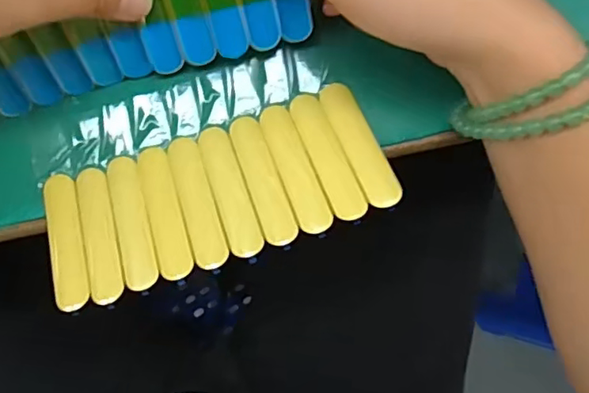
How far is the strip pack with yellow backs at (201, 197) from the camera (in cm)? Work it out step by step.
Edge pixels: (46, 232), (370, 125)
True size ≈ 15.4 cm
Size in the image = √((370 − 46)² + (232 − 125)²) = 341 px
Focal length ≈ 570 px
Distance = focal length × true size / size in the image = 570 × 15.4 / 341 = 25.7 cm
